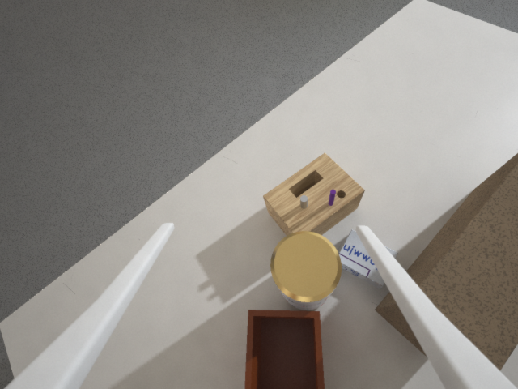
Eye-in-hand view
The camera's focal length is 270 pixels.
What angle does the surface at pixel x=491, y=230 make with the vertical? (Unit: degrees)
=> 90 deg
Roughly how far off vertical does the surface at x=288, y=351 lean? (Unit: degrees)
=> 90 deg
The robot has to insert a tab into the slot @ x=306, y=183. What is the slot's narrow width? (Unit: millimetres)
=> 17 millimetres
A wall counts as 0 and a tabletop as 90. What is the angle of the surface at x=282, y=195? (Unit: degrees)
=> 90 deg
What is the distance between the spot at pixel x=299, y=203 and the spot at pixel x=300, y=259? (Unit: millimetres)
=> 107 millimetres
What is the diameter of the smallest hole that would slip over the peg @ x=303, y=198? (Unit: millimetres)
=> 9 millimetres
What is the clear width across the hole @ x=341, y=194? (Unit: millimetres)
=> 11 millimetres
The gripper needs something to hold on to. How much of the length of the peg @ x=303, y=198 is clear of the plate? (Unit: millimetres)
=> 21 millimetres
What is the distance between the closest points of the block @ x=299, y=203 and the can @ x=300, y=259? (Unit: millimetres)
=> 9 millimetres
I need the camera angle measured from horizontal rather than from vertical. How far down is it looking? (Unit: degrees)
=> 62 deg
